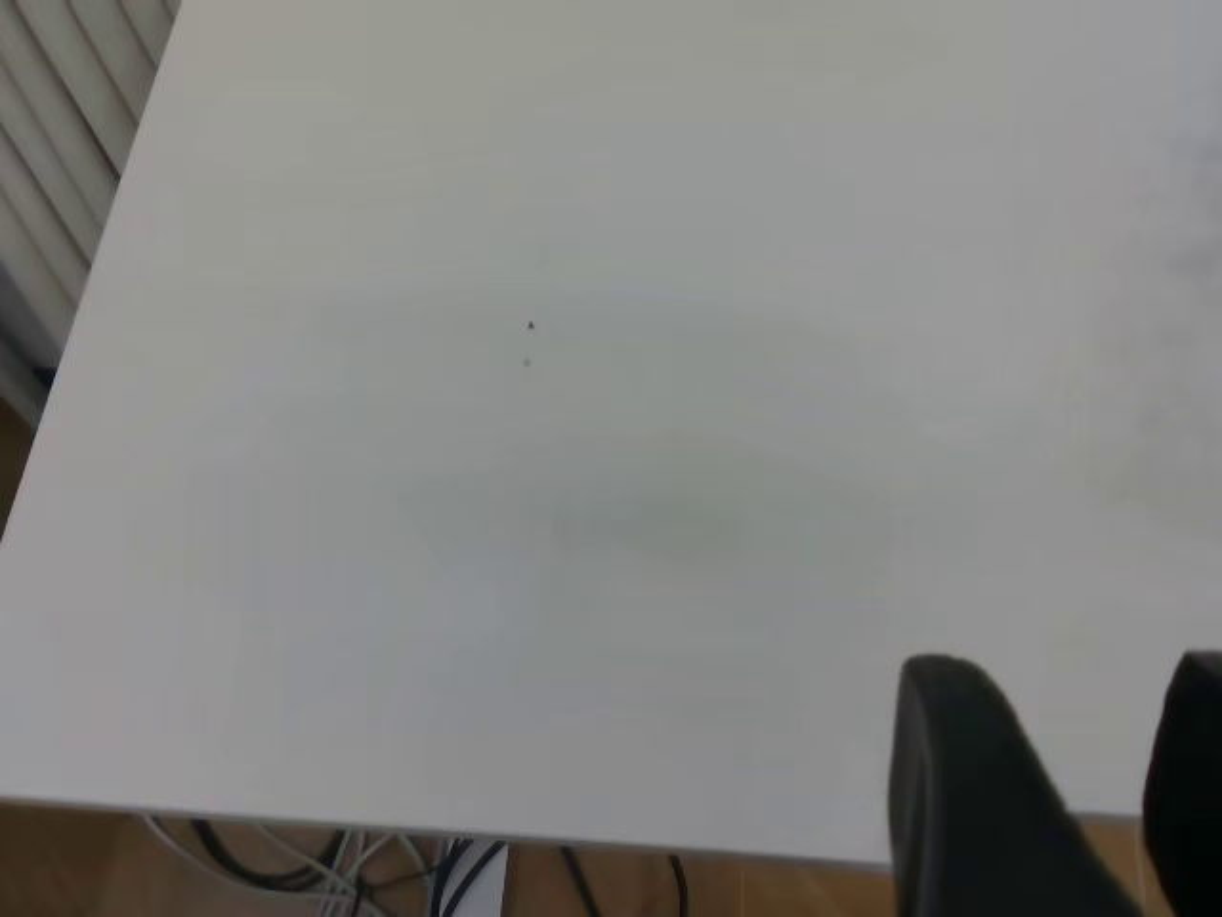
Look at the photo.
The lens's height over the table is 17.7 inches.
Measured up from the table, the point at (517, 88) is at 0.0 inches.
